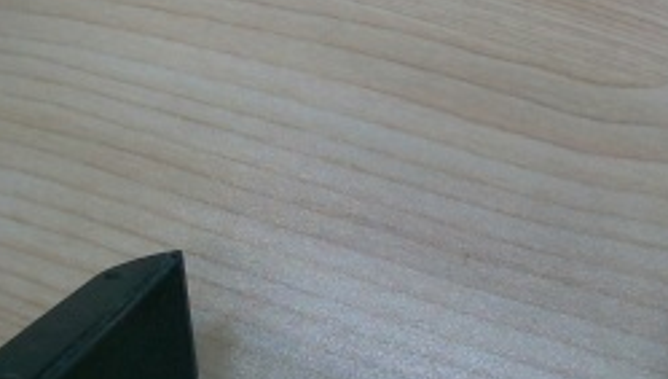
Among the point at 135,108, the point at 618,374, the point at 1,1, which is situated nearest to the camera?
the point at 618,374

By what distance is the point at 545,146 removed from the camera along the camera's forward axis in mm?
117

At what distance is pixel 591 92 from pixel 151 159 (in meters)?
0.09

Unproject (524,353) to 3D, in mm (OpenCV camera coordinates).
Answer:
(33, 28, 96)

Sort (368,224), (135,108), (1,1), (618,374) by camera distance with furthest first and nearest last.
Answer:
1. (1,1)
2. (135,108)
3. (368,224)
4. (618,374)

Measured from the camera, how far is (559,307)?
0.325 feet

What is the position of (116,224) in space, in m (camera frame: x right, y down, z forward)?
(-0.042, 0.007, 0.120)

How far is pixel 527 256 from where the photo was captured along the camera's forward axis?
105 mm

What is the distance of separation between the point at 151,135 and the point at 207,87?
0.02m

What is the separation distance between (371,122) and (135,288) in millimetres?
65

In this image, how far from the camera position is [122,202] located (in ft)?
0.40

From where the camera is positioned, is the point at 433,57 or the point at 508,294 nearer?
the point at 508,294

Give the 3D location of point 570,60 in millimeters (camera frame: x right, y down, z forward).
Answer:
(53, -29, 128)

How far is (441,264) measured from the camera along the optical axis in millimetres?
106

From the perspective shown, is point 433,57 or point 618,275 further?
point 433,57

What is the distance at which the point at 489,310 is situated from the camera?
0.330ft

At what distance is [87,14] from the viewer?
0.15 m

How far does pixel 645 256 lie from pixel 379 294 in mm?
50

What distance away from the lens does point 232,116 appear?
13.0 centimetres

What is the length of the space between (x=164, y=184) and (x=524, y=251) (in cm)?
7.2

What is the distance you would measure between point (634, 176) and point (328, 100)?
6.6cm

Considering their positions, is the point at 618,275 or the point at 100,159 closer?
the point at 618,275

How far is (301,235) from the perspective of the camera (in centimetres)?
11.3
